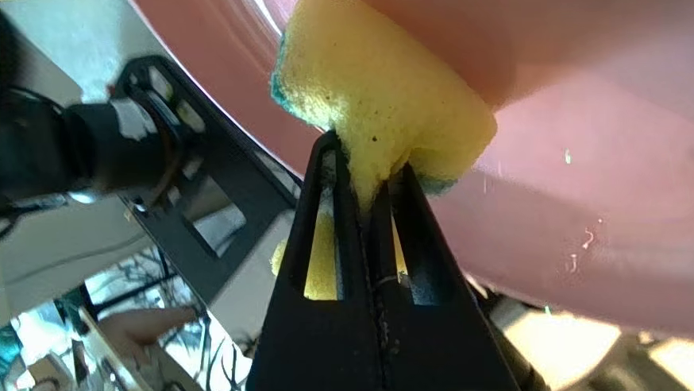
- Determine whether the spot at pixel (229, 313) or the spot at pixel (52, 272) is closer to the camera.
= spot at pixel (229, 313)
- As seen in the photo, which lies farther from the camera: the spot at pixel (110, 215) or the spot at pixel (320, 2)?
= spot at pixel (110, 215)
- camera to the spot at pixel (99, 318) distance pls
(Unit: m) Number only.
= 1.8
